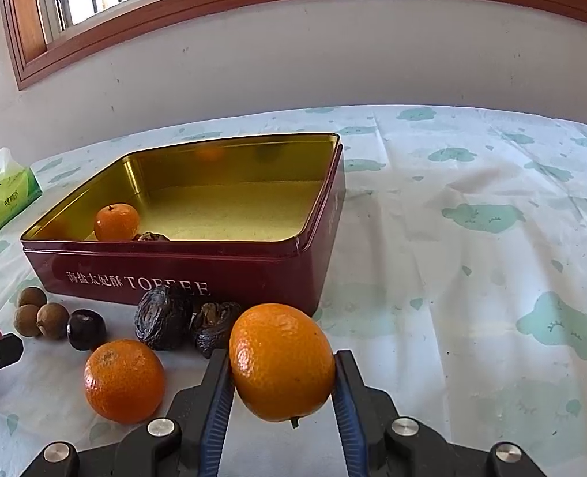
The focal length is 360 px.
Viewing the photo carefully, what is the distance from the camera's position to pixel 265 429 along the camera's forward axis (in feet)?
0.450

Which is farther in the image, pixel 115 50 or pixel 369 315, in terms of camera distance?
pixel 115 50

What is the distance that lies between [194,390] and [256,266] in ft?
0.291

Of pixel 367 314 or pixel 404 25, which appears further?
pixel 404 25

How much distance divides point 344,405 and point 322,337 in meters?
0.025

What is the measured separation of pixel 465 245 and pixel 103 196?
0.335 m

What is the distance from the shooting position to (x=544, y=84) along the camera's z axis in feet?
1.858

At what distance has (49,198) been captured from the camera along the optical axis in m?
0.455

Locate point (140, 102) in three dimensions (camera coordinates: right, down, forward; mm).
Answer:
(-363, -333, 755)

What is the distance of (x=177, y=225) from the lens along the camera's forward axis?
305mm

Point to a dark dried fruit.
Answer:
(153, 236)

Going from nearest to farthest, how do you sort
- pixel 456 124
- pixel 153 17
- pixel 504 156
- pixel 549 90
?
1. pixel 504 156
2. pixel 456 124
3. pixel 549 90
4. pixel 153 17

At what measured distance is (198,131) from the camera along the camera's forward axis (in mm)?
580

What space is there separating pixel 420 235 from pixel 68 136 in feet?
3.189

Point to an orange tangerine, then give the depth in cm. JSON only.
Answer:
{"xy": [281, 361], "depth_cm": 10.0}

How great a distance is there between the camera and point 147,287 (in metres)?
0.205

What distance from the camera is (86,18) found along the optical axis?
827 mm

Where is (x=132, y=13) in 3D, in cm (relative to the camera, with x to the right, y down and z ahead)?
(-35.4, -52.1, 62.8)

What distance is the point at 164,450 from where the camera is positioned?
0.218 feet

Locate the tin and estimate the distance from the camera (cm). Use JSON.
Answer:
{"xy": [181, 271], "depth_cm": 18.8}
